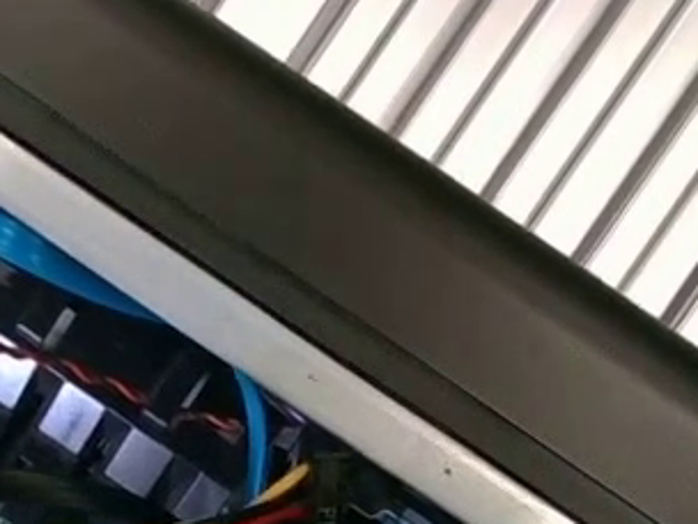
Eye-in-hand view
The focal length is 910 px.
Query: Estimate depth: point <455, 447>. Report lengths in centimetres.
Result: 15.7 cm
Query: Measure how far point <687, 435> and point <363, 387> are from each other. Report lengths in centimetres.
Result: 5.6 cm
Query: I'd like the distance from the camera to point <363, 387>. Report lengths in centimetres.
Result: 15.7 cm
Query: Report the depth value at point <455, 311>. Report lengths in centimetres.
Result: 15.6 cm
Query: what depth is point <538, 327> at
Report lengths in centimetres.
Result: 15.7 cm
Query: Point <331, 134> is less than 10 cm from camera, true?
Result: no
